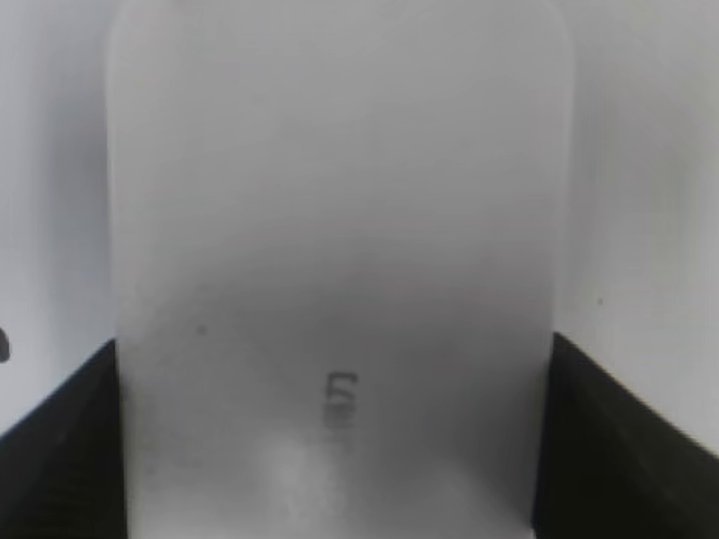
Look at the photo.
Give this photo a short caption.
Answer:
Blurry close-up of a smooth grey object
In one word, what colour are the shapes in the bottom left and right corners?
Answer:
Black
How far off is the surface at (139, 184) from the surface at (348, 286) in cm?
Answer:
~2.9 centimetres
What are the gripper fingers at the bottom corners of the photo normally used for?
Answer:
They are used for grasping and holding things.
